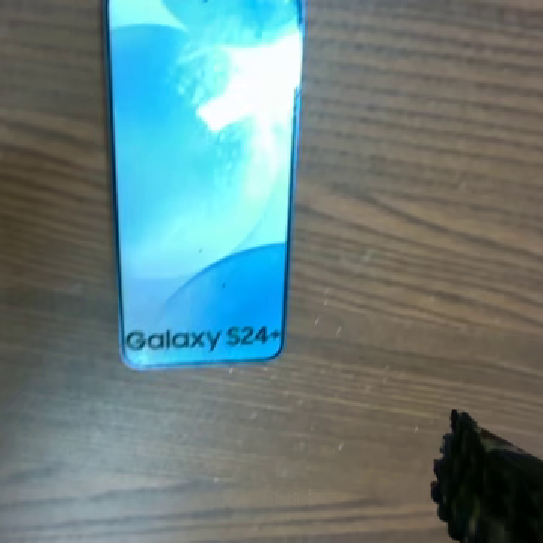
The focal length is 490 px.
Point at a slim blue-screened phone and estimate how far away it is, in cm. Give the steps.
Location: (202, 53)
Edges: (113, 184), (293, 184)
Apparent span = 293 − 113 = 180 px
Physical span ≈ 7.4 cm
Distance = focal length × physical span / apparent span = 490 × 7.4 / 180 = 20.1 cm
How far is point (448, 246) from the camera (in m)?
0.235
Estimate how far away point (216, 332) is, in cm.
22.2
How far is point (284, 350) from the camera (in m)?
0.240
